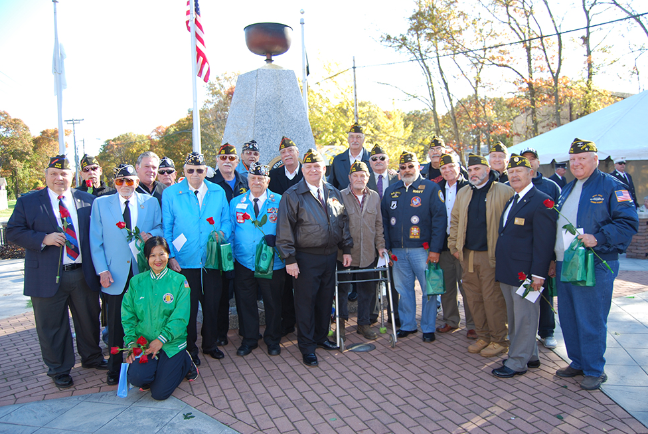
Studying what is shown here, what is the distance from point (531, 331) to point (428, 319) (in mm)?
1275

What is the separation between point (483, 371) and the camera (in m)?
4.21

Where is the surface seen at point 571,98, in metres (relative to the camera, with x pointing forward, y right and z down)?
(18.16, 10.53, -5.03)

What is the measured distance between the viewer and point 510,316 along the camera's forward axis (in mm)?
4267

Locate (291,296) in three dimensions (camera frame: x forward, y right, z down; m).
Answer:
(5.44, -0.42, 1.01)

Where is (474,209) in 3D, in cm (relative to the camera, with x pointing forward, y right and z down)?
(457, 161, -9)

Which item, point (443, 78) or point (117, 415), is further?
point (443, 78)

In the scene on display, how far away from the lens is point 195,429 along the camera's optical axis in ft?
10.6

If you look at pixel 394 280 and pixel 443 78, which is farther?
pixel 443 78

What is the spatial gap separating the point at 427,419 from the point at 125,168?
359 centimetres

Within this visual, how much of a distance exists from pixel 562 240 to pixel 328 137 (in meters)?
21.3

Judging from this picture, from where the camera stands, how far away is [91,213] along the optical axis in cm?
420

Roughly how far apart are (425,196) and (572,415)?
8.34 ft

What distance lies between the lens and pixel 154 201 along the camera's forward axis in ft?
14.6

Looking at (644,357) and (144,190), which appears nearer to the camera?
(644,357)

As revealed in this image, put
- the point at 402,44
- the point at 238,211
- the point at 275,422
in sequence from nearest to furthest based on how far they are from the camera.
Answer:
1. the point at 275,422
2. the point at 238,211
3. the point at 402,44

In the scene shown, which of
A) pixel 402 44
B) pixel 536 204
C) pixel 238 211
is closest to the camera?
pixel 536 204

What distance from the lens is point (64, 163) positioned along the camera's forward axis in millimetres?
4189

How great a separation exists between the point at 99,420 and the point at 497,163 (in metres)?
4.72

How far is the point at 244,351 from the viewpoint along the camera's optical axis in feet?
15.4

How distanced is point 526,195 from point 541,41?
17.3 m

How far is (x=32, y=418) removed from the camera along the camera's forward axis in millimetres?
3467

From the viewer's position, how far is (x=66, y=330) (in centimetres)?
419
